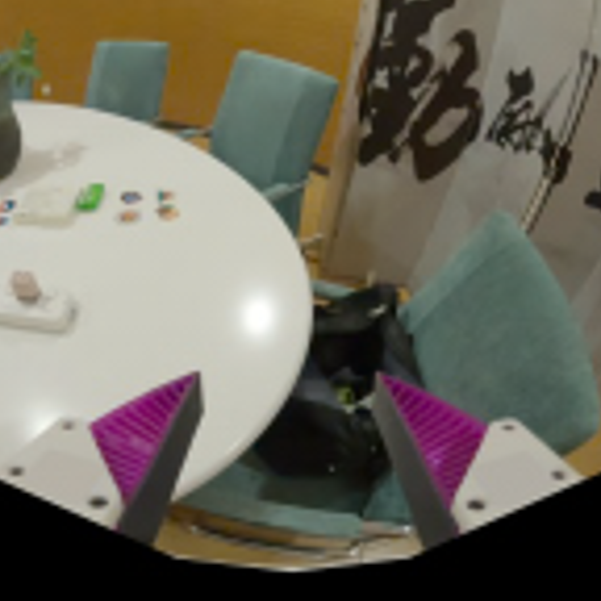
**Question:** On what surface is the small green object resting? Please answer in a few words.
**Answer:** A white tabletop

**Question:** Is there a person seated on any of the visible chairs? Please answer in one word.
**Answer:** No

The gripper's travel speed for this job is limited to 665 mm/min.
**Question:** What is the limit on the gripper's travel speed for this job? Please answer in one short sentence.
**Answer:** The gripper's travel speed is limited to 665 mm/min.

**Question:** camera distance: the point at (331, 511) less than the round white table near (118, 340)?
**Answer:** no

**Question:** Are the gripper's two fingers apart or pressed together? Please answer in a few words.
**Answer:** Apart, with a gap between them

